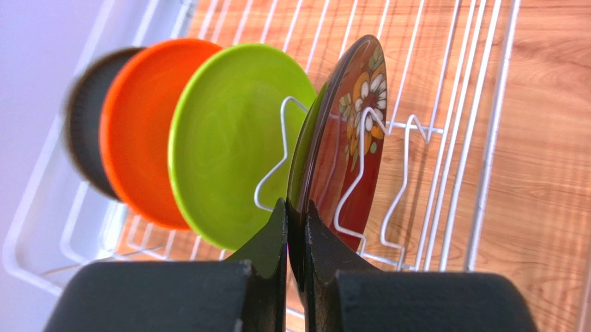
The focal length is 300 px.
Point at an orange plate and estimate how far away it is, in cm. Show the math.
Pixel: (139, 131)
Edge pixels: (138, 213), (169, 39)
Span in the image = √((169 − 138)² + (213 − 39)²) = 177 px
Real span ≈ 12.2 cm
Distance = focal length × real span ÷ span in the image = 300 × 12.2 ÷ 177 = 20.7 cm
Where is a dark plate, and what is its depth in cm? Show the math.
Pixel: (87, 131)
Edge pixels: (87, 181), (110, 53)
Span in the image = √((110 − 87)² + (181 − 53)²) = 130 px
Real span ≈ 10.3 cm
Distance = focal length × real span ÷ span in the image = 300 × 10.3 ÷ 130 = 23.8 cm
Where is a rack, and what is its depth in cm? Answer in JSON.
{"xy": [491, 139], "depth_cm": 25.0}
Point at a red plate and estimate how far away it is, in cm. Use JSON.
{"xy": [350, 131], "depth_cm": 16.6}
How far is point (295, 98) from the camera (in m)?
0.233
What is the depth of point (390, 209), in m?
0.260
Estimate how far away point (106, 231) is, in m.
0.397
